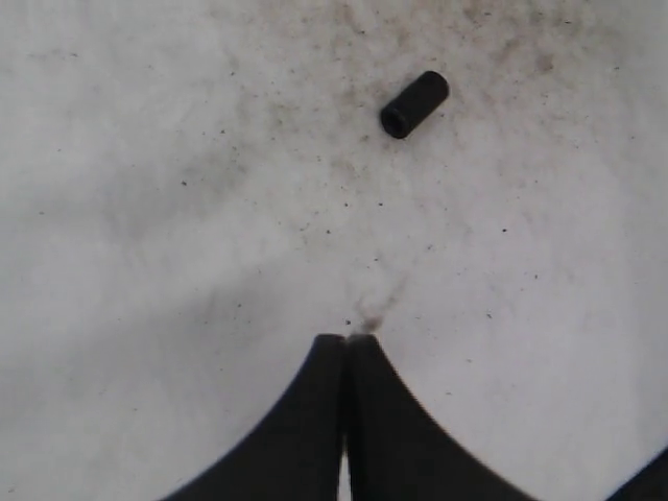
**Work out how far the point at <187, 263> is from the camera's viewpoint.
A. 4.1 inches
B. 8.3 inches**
B.

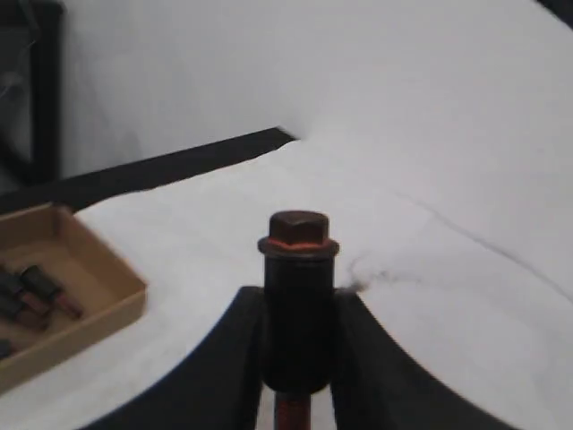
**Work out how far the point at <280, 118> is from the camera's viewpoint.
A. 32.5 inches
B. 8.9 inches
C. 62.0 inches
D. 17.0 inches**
A.

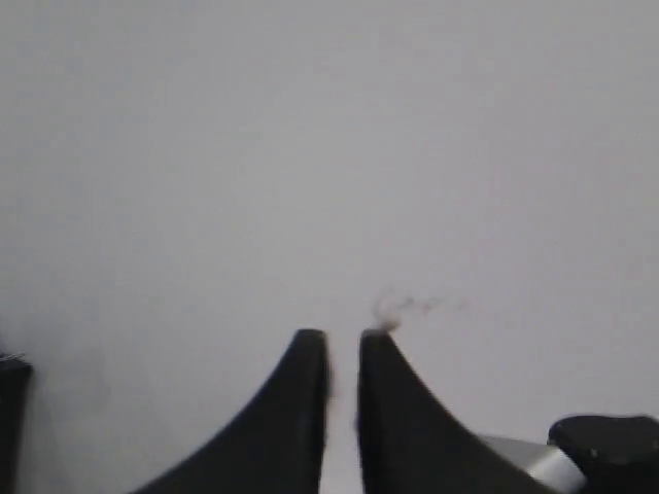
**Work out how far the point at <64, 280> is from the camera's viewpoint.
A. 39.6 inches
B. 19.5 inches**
A.

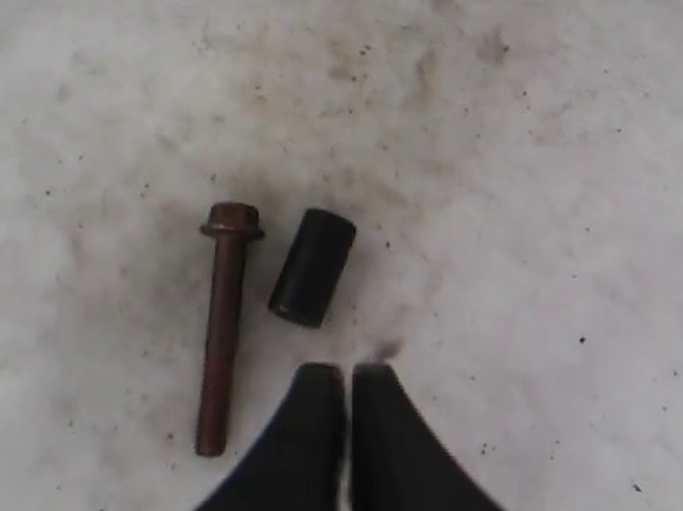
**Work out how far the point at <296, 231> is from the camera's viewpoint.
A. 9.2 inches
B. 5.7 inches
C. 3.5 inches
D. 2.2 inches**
A.

